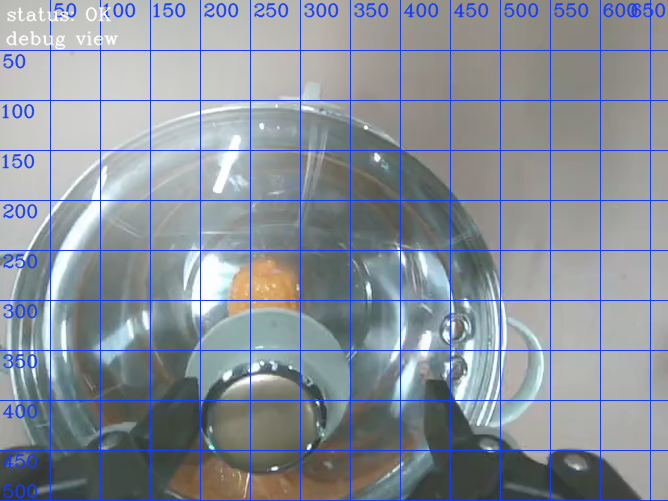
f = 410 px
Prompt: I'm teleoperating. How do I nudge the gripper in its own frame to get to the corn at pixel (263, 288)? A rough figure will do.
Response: left: 3 cm, then up: 2 cm, then forward: 7 cm

